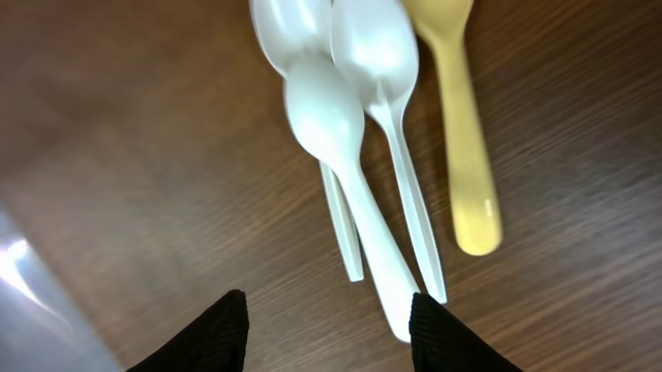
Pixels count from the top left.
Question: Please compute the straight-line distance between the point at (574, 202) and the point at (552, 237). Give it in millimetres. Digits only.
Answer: 21

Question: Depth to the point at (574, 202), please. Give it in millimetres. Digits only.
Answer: 168

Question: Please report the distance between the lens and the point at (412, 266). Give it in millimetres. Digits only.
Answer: 182

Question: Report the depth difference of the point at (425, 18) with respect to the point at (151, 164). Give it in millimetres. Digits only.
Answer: -30

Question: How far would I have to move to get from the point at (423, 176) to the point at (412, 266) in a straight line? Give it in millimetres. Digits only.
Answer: 50

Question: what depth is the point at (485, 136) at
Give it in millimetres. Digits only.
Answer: 165

